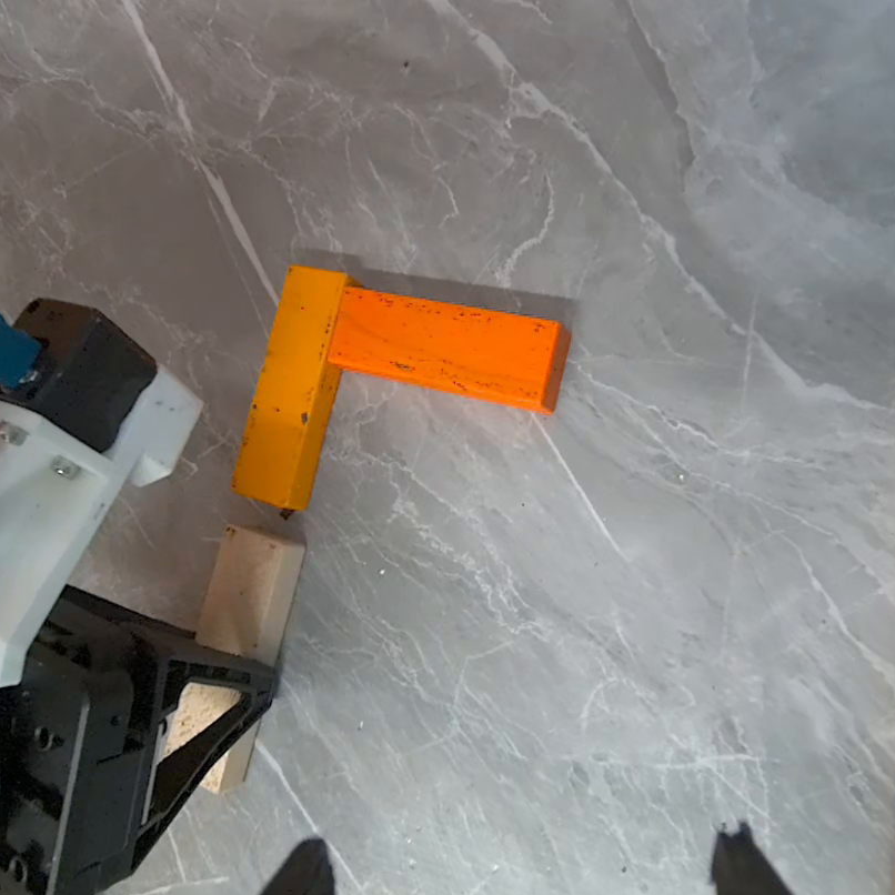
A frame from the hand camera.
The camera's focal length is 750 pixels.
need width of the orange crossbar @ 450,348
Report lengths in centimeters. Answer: 2.9 centimeters
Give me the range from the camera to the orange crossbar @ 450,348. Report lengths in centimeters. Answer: 27.3 centimeters
